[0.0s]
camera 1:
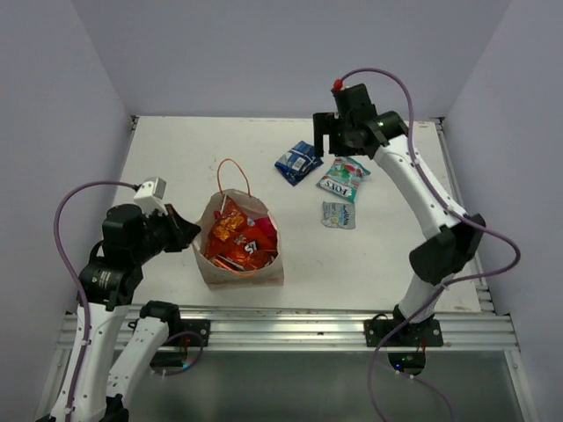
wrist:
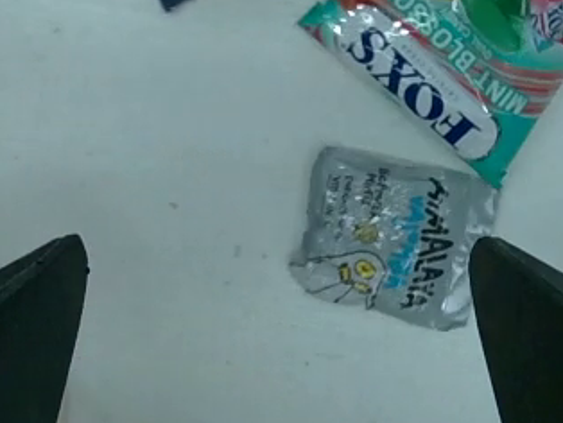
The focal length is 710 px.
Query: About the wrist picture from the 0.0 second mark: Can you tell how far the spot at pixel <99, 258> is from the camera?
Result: 16 in
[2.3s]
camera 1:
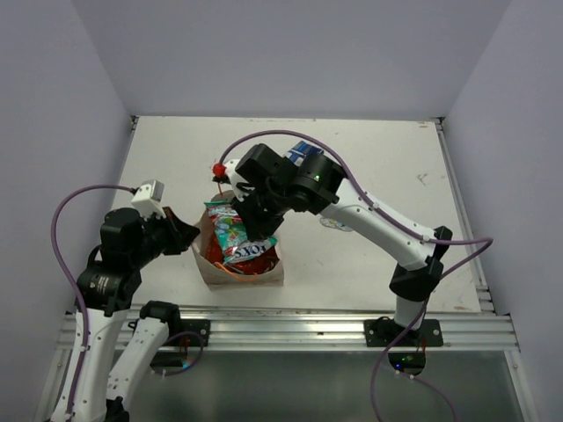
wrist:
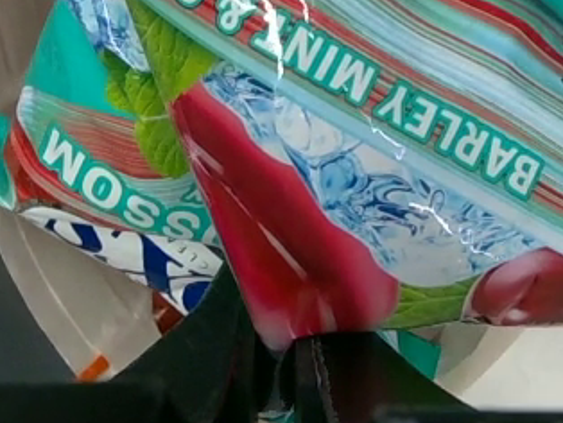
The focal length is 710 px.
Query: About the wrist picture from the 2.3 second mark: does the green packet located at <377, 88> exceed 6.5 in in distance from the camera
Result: no
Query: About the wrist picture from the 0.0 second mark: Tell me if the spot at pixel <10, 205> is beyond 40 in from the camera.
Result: no
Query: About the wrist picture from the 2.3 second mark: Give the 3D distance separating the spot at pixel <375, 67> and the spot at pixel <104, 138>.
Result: 2 in
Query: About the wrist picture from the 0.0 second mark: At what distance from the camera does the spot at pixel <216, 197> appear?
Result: 16 in
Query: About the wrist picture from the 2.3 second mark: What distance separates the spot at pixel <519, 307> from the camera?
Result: 4 in
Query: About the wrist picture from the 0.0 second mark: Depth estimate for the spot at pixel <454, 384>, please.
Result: 16 in
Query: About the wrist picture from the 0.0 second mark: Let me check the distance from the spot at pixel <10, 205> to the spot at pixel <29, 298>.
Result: 12 in
